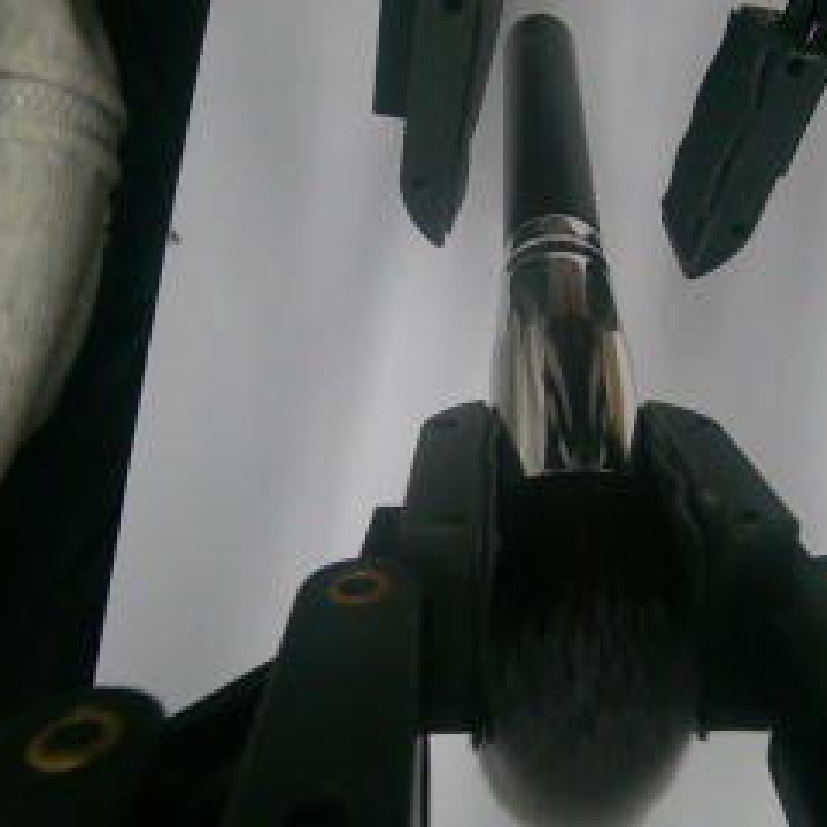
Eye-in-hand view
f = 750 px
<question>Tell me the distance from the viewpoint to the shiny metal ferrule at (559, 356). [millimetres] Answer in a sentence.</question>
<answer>Seen from the camera, the shiny metal ferrule at (559, 356) lies at a depth of 86 mm.</answer>
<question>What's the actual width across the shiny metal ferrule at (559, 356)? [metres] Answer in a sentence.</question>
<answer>To fit around the shiny metal ferrule at (559, 356), the fingers should spread 0.015 m.</answer>
